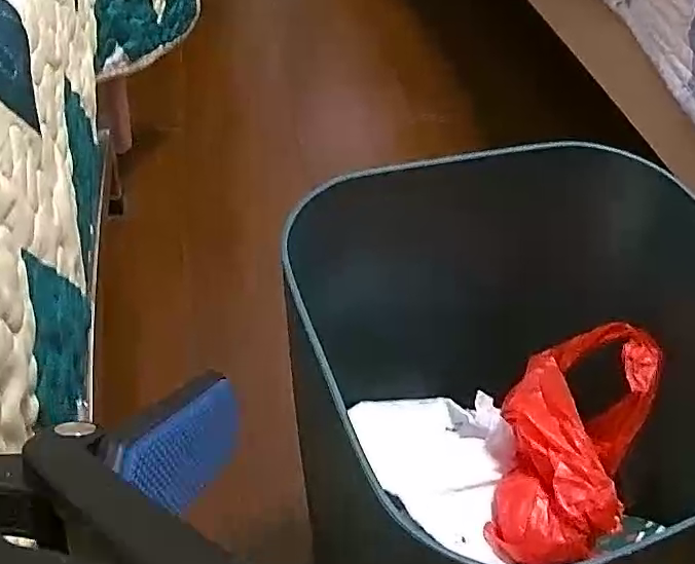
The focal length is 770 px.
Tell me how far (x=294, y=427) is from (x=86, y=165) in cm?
27.6

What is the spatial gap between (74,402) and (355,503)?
141 mm

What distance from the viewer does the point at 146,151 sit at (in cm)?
84.8

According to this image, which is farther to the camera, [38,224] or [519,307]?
[519,307]

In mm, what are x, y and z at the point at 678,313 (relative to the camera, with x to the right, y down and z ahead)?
(178, 20, 392)

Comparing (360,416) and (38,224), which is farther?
(360,416)

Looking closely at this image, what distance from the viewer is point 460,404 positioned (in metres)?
0.469

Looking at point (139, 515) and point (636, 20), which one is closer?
point (139, 515)

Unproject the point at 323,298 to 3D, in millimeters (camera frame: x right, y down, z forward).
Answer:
(-12, 8, 394)

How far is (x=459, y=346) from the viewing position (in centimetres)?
44.9

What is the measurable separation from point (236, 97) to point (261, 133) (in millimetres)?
83

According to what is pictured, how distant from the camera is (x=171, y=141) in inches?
34.16

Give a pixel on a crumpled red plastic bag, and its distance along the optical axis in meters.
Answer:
[567,447], 0.376 meters

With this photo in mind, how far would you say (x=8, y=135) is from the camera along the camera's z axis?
272mm

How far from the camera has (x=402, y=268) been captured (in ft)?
1.342

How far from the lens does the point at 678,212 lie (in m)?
0.382

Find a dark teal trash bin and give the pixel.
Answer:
[453,170]

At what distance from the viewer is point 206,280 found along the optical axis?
0.718 m

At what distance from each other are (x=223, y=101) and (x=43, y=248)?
66.6 cm
